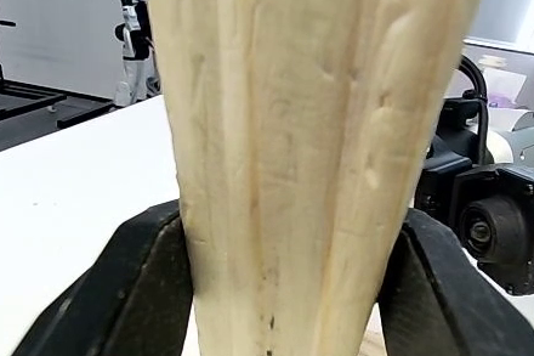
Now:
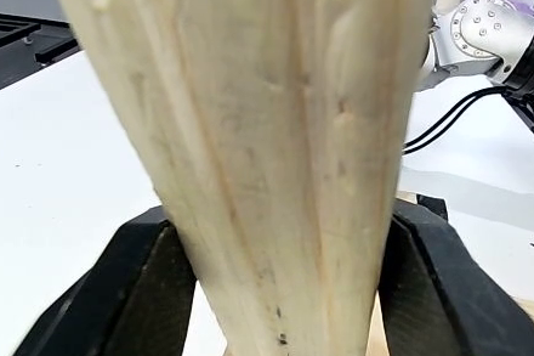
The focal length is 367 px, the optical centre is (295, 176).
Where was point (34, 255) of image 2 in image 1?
[35, 279]
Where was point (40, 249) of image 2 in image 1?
[41, 275]
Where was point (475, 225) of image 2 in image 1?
hidden
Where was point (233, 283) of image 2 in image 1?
on the gripper
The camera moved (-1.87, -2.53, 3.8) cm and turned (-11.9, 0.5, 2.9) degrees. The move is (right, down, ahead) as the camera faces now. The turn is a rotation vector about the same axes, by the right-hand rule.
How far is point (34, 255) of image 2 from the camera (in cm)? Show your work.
Match in image 1: (35, 279)
Lens distortion: small
Corrected for the turn = (35, 279) rotated by (11.9, -0.5, -2.9) degrees = (44, 213)
Disparity in y = 213 − 255 = -42 px
Pixels from centre = 213 − 176 = 37 px
Depth = (focal length × move down − pixels from centre × move ahead) ÷ disparity = (367 × (-2.53) − 37 × 3.8) ÷ (-42) = (-928.51 − 140.6) ÷ (-42) = -1069.11 ÷ (-42) = 25.5 cm
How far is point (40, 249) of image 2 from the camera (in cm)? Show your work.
Match in image 1: (41, 275)
Lens distortion: small
Corrected for the turn = (41, 275) rotated by (11.9, -0.5, -2.9) degrees = (49, 209)
Disparity in y = 209 − 249 = -40 px
Pixels from centre = 209 − 176 = 33 px
Depth = (focal length × move down − pixels from centre × move ahead) ÷ disparity = (367 × (-2.53) − 33 × 3.8) ÷ (-40) = (-928.51 − 125.4) ÷ (-40) = -1053.91 ÷ (-40) = 26.3 cm
